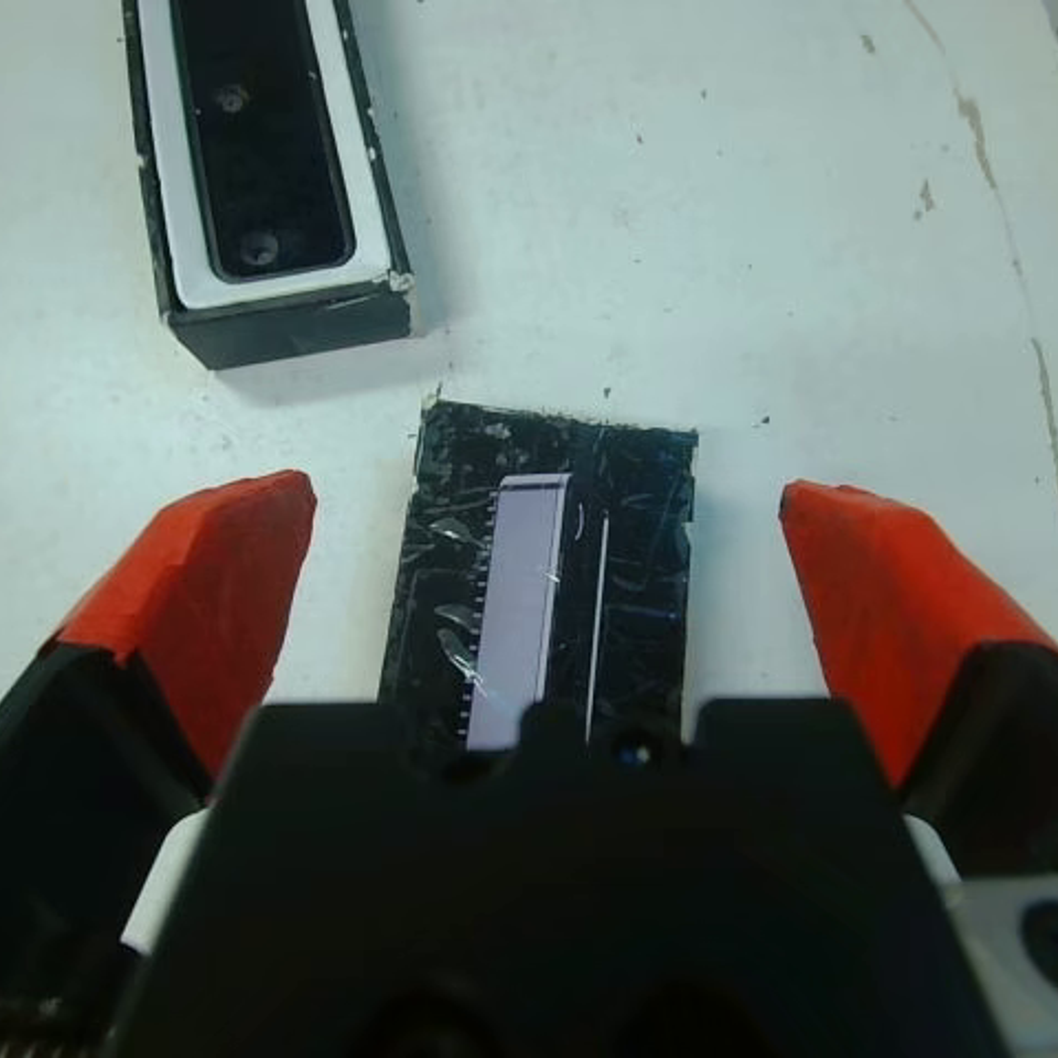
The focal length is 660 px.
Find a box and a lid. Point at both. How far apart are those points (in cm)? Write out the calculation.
Box: at (173, 212), depth ≈ 13.7 cm
Lid: at (624, 516), depth ≈ 12.7 cm
Difference in the image plane ≈ 11.3 cm
Depth difference = 13.7 - 12.7 = 1.0 cm
Straight-line distance = √(difference in the image plane² + depth difference²) = √(11.3² + 1.0²) = 11.3 cm
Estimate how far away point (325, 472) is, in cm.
15.3
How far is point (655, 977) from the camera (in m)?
0.041
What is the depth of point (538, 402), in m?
0.159
